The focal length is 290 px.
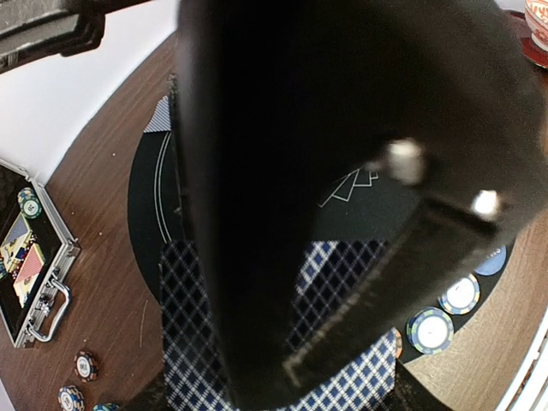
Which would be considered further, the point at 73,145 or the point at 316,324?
the point at 73,145

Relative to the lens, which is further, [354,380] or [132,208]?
[132,208]

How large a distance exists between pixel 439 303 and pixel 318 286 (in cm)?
21.2

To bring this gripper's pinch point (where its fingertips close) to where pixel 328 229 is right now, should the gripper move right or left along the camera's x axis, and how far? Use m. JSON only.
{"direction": "right", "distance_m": 0.043}

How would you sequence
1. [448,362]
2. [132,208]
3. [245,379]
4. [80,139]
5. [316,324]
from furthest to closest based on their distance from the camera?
[80,139]
[132,208]
[448,362]
[316,324]
[245,379]

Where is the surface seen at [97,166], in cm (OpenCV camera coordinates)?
(-28.4, -7.3, 37.9)

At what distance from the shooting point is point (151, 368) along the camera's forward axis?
0.857 ft

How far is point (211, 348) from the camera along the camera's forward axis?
0.07m

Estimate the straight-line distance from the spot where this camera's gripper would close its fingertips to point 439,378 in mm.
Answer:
203

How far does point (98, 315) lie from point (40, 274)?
10.9 centimetres

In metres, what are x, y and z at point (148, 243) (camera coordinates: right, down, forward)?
(-0.154, 0.034, 0.308)

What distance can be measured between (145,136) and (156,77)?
131 mm

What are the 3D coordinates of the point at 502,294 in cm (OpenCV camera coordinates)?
(21.1, 7.7, 21.3)

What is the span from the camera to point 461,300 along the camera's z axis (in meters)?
0.21

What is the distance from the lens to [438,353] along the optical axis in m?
0.21

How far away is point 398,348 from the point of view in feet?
0.71

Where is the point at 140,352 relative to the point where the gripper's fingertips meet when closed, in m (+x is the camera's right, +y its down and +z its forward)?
(-0.158, 0.101, 0.177)

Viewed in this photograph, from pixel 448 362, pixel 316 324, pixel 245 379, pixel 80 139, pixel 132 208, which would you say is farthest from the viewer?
pixel 80 139

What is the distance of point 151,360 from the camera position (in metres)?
0.27

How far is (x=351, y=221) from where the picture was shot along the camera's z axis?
268 millimetres

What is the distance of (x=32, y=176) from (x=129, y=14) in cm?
34.5

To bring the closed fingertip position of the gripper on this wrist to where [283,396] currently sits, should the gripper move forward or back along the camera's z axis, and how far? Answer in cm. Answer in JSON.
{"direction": "back", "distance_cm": 3.9}

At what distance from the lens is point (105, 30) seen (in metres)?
0.37

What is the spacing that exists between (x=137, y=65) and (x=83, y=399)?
1.824 ft

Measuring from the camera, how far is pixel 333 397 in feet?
0.21

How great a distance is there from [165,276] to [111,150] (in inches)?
15.93
